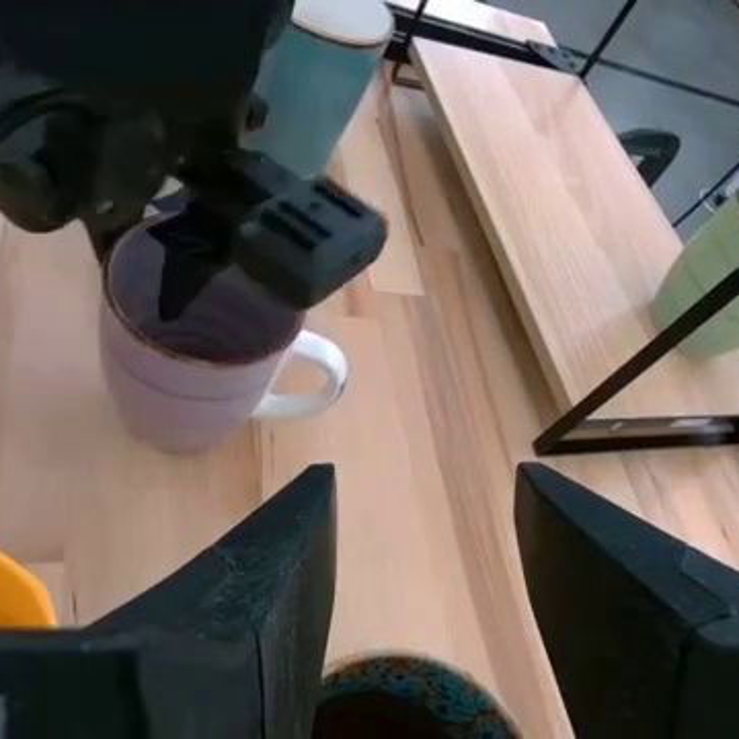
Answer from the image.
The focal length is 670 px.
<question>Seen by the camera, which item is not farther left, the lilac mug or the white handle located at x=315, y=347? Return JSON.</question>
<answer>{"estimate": "the white handle"}</answer>
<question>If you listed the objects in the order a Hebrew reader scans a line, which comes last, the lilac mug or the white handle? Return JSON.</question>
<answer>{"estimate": "the lilac mug"}</answer>
